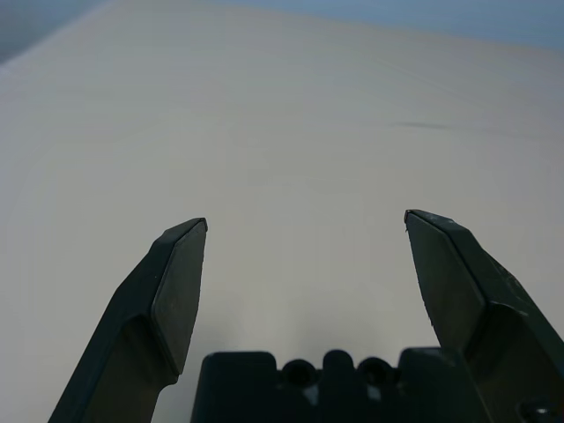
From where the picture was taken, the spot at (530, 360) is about 70 mm away.
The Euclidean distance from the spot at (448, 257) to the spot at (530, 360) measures 29 mm.
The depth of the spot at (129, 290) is 82 mm.
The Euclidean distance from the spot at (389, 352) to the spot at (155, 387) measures 153 mm.
